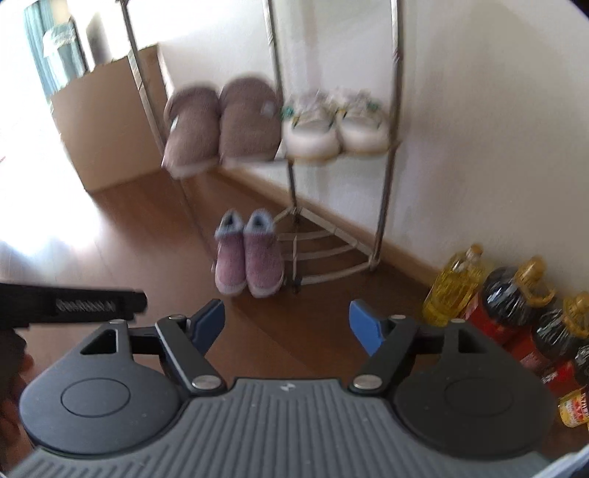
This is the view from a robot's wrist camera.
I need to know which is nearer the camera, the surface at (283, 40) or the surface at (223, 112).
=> The surface at (223, 112)
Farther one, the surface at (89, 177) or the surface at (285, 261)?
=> The surface at (89, 177)
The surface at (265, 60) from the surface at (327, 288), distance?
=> Around 704 mm
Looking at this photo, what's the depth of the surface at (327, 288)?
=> Around 786 mm
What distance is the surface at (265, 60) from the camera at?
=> Around 673 mm
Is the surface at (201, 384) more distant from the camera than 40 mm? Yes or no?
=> Yes
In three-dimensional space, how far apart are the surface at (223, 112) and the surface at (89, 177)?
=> Around 1412 mm
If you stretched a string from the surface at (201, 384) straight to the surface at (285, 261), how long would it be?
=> Around 814 mm
